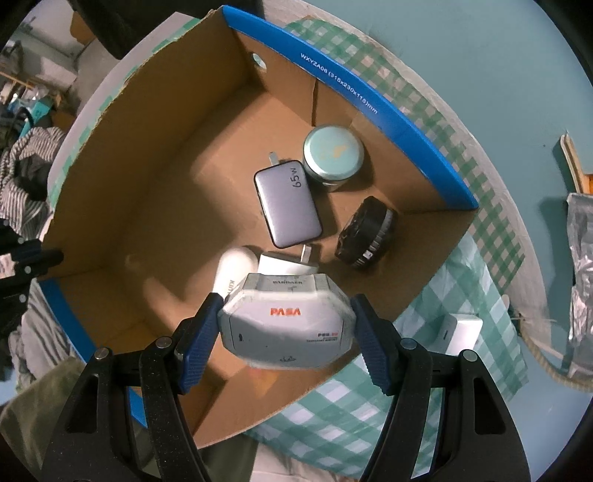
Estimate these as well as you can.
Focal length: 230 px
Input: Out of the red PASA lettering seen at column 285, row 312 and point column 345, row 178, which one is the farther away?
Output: Point column 345, row 178.
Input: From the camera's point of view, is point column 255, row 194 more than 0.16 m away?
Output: Yes.
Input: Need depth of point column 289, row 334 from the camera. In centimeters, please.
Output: About 9.7 cm.
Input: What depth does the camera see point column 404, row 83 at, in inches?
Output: About 19.0 in.
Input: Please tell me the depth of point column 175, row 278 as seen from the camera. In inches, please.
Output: About 8.8 in.
